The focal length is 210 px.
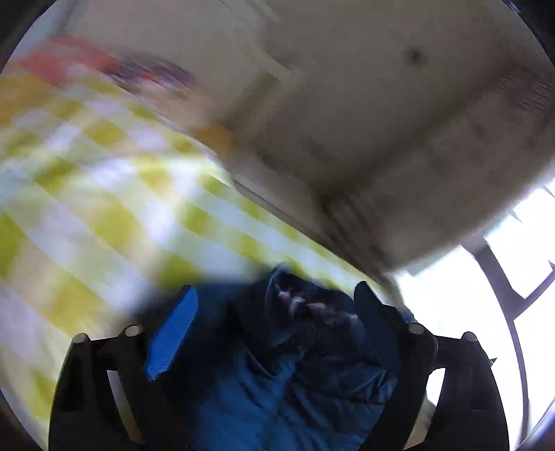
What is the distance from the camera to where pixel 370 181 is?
1066mm

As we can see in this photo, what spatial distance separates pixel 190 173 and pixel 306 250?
324 millimetres

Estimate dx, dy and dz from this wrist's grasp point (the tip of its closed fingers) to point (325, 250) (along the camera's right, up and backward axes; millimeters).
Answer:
(131, -26, -474)

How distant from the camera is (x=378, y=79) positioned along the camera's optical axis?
805 mm

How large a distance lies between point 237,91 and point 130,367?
108.9 centimetres

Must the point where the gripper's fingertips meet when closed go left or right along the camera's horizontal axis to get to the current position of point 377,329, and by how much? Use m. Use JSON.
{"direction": "right", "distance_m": 0.044}

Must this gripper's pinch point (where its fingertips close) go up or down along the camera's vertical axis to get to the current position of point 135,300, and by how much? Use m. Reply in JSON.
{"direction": "down", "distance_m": 0.049}

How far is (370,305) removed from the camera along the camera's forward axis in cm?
9.0

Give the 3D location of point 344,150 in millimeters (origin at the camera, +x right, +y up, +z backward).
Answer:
(357, 428, -1091)

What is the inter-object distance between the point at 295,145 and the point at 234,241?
0.842m

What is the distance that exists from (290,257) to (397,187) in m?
0.752

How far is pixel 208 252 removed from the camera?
0.337m

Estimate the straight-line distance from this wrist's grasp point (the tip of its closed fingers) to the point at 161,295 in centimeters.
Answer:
19.3

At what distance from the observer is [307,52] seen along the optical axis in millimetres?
744

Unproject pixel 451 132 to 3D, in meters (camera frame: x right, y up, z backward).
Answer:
(0.865, 0.485, -0.743)

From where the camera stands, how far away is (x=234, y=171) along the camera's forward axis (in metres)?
0.813

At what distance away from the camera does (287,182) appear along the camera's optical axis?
42.30 inches

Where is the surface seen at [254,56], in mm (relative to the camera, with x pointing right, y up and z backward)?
(-114, 792, -750)

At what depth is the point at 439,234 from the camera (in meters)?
0.645

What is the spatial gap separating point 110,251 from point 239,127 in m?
0.967

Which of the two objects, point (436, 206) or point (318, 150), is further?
point (318, 150)

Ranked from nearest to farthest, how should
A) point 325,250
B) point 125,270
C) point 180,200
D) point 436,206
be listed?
point 125,270 < point 180,200 < point 325,250 < point 436,206

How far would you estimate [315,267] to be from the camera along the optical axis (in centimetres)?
51.7

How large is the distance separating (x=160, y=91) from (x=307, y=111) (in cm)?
68.5

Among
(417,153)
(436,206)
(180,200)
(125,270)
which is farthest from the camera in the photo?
(417,153)

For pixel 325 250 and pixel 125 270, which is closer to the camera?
pixel 125 270

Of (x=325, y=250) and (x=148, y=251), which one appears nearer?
(x=148, y=251)
